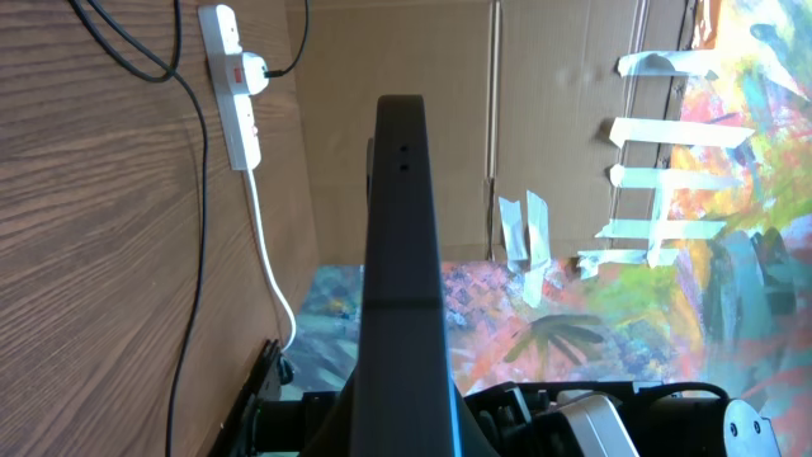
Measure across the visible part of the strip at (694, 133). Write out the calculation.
True size ≈ 33.8 cm
Endpoints: (610, 132), (751, 134)
Size in the image = sqrt((751 - 610)^2 + (134 - 132)^2) = 141 px
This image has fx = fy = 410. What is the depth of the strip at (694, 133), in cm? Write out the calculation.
Distance = focal length * true size / size in the image = 410 * 33.8 / 141 = 98.3 cm
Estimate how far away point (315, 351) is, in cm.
118.2
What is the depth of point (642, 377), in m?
1.253
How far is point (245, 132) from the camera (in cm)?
55.9
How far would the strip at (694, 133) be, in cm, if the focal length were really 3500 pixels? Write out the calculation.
Distance = focal length * true size / size in the image = 3500 * 33.8 / 141 = 839.0 cm
